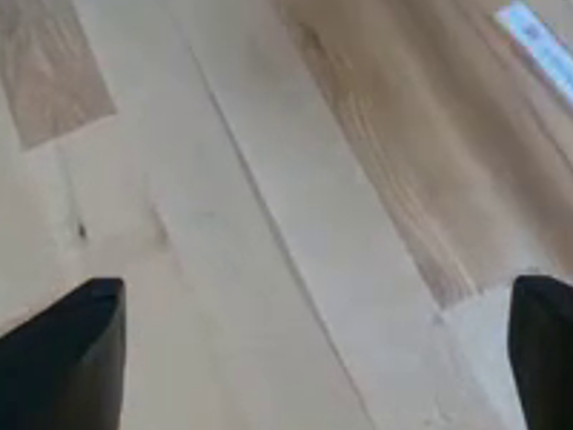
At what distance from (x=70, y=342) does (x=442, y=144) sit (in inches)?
13.01

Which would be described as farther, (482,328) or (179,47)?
(179,47)

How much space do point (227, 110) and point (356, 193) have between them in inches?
2.79

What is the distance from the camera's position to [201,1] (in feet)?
1.445

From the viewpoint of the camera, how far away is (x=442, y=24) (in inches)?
16.65

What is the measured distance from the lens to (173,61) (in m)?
0.429

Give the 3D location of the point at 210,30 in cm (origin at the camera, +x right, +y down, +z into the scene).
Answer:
(-3.6, -8.8, 43.3)

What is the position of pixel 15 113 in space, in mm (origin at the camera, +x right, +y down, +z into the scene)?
(-127, -48, 425)

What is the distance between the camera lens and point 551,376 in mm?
97

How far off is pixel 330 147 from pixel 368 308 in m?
0.074

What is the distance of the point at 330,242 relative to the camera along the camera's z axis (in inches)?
15.24

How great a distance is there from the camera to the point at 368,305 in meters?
0.375

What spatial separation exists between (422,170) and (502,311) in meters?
0.068

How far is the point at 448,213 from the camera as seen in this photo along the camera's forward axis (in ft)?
1.272

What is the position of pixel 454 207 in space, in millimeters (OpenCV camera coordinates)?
(69, -3, 388)

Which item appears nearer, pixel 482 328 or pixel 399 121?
pixel 482 328

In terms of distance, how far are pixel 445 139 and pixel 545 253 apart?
0.064 meters

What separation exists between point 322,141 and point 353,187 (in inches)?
1.02

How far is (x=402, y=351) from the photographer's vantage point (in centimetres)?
36.7

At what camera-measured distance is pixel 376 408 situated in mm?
360
